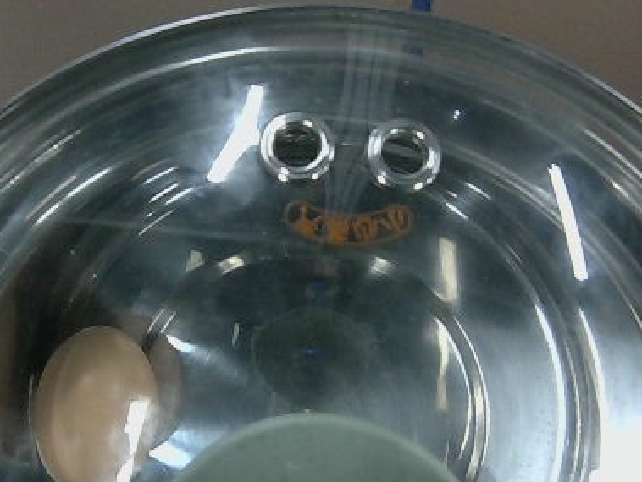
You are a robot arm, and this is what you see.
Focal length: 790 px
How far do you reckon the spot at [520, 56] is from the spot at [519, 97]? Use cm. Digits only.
1.0
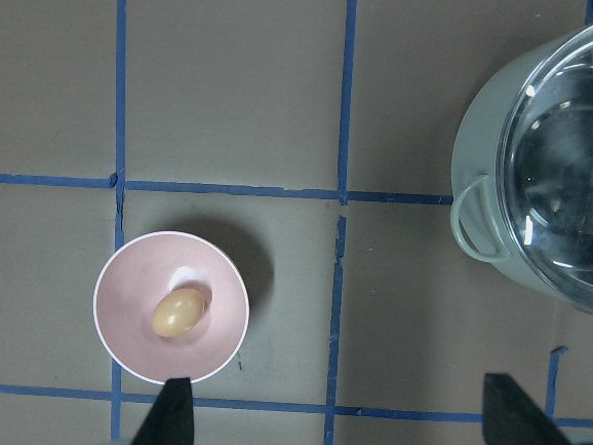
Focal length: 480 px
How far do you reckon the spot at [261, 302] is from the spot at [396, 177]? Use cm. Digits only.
19.9
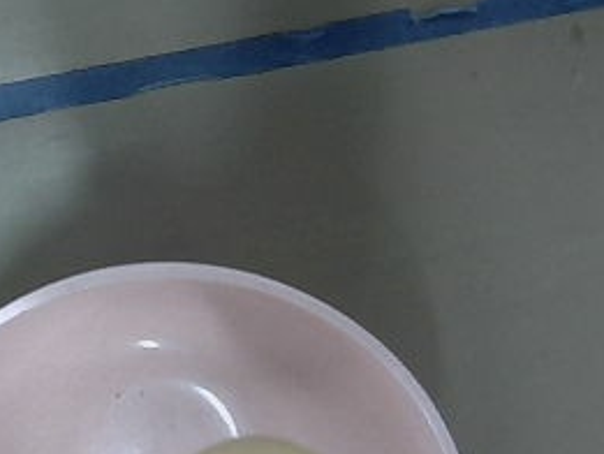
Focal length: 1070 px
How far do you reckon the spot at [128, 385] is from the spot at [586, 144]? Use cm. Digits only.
15.2
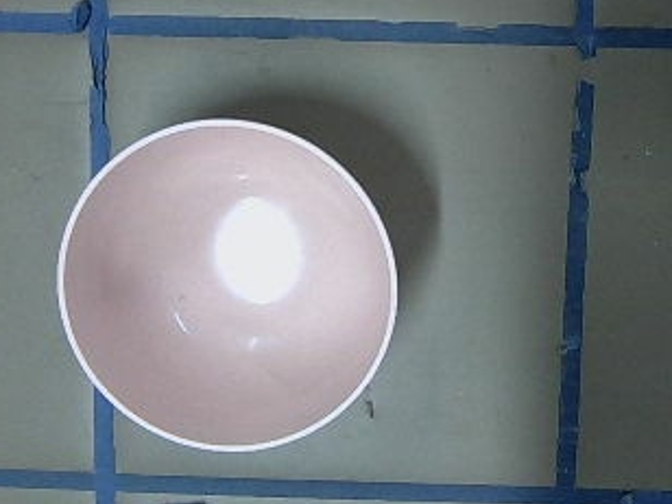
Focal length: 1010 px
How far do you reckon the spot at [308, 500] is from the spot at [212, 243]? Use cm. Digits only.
14.7
